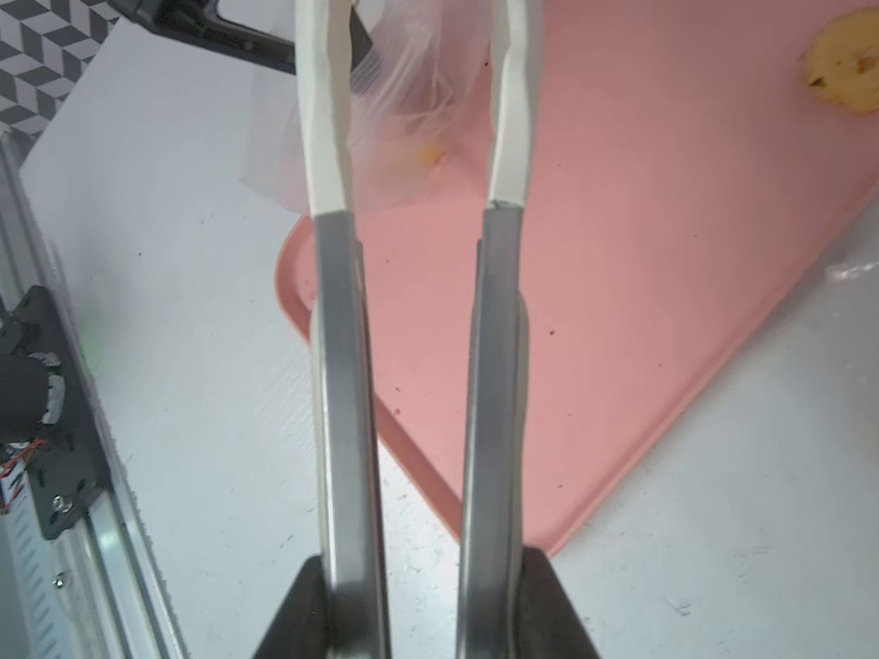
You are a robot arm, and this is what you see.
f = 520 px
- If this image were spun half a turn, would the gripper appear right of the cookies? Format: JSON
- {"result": "yes"}
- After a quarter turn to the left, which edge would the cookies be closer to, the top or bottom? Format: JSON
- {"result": "top"}
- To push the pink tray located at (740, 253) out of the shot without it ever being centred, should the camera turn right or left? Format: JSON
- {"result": "left"}
